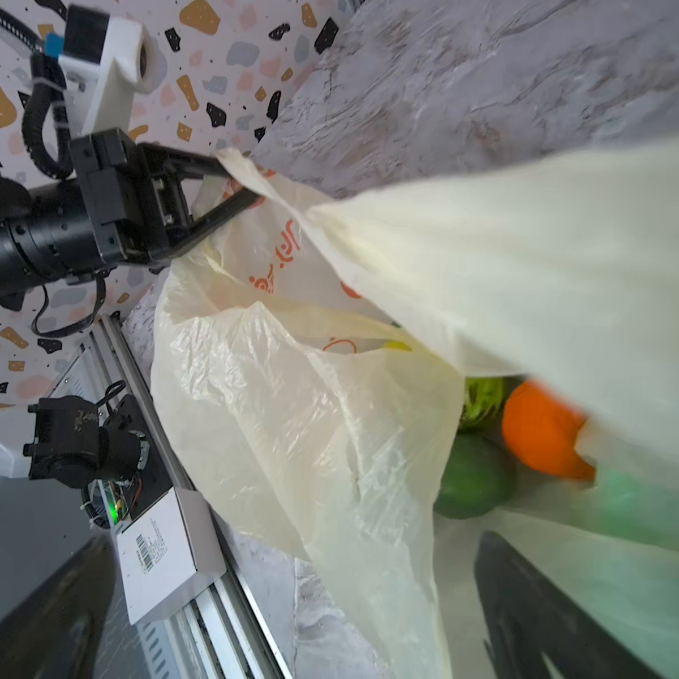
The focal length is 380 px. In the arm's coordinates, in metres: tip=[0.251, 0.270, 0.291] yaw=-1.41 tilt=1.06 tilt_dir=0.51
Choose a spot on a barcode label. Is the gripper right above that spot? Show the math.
Barcode label: pixel (140, 541)
Spot straight below the gripper: (399, 553)
Error right in the picture ≈ -0.332 m
Error up in the picture ≈ 0.014 m
Picture right, in the arm's axes = (cos(yaw), sin(yaw)) = (cos(-1.41), sin(-1.41)) = (0.160, -0.987)
Picture up, in the arm's axes = (-sin(yaw), cos(yaw)) = (0.987, 0.160)
Move = error right · picture right + error up · picture up = -0.332 · (0.160, -0.987) + 0.014 · (0.987, 0.160) = (-0.039, 0.330) m
Goal = tip + move = (0.251, 0.270) + (-0.039, 0.330) = (0.212, 0.600) m
Length of the move = √((-0.039)² + 0.330²) = 0.332 m
Lined up (within 0.02 m)? 0.332 ≥ 0.02, so no
